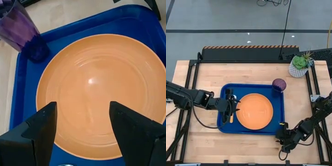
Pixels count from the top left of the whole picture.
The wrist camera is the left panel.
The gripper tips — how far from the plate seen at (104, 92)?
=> approx. 19.3 cm
